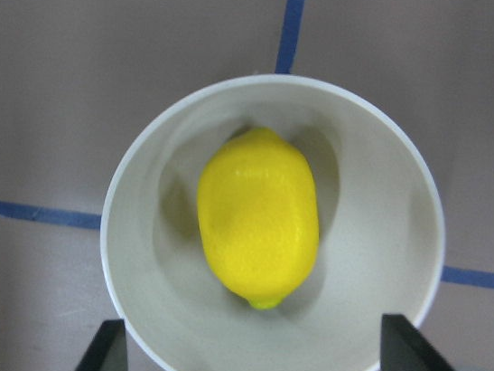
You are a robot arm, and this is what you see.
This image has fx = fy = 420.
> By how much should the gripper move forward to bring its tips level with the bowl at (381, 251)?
5.8 cm
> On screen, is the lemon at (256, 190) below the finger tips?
no
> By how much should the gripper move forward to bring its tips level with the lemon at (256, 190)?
4.0 cm
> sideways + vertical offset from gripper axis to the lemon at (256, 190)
right by 0.5 cm / up by 4.6 cm
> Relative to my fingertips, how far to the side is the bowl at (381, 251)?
right by 7.1 cm
